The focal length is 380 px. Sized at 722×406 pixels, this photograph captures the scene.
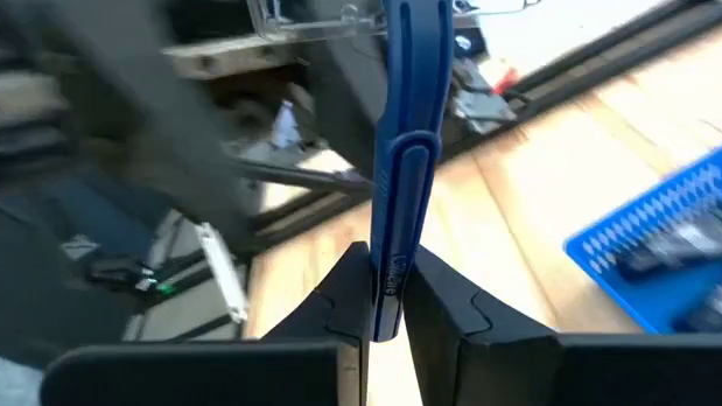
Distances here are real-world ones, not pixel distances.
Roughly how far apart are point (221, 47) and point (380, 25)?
5.3cm

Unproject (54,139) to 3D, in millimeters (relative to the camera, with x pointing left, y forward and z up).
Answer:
(102, 123, 21)

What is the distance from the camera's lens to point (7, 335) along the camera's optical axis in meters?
1.708

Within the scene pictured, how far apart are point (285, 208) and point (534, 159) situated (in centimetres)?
37.8

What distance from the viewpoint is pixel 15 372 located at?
166.9 cm

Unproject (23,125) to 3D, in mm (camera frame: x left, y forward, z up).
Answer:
(106, 117, 24)

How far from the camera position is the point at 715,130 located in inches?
14.32

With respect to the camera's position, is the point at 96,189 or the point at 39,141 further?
the point at 96,189

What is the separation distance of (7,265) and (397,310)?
8.031 ft

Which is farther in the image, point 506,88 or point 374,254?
point 506,88

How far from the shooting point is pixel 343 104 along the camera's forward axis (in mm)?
115

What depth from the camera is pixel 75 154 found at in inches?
4.99

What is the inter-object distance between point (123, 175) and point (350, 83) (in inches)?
2.95

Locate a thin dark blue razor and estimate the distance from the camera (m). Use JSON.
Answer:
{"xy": [401, 142], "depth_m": 0.067}

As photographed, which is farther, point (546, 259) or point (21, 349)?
point (21, 349)

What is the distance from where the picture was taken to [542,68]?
520 millimetres

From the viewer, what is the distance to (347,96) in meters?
0.111

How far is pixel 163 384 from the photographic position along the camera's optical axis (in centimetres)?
3.5
